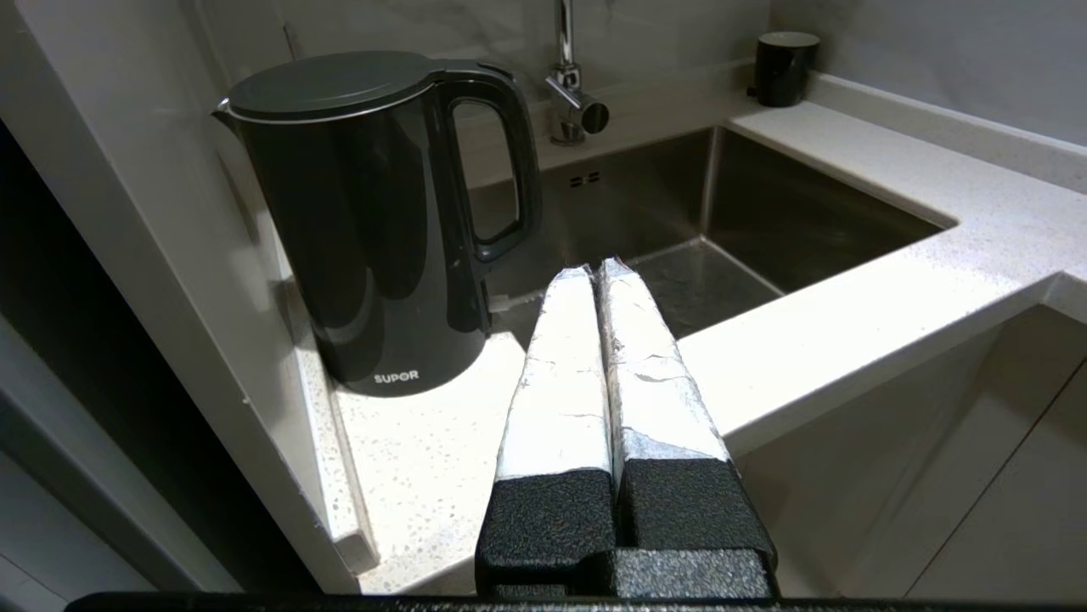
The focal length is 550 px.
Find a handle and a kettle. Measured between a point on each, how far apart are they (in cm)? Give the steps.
Handle: pixel (473, 82), depth ≈ 34.3 cm
Kettle: pixel (337, 117), depth ≈ 29.8 cm
Offset in the image plane ≈ 7.8 cm
Depth offset = 34.3 - 29.8 = 4.5 cm
Total distance = √(offset in the image plane² + depth offset²) = √(7.8² + 4.5²) = 9.0 cm
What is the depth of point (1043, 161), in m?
0.64
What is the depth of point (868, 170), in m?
0.69
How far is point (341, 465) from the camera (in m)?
0.33
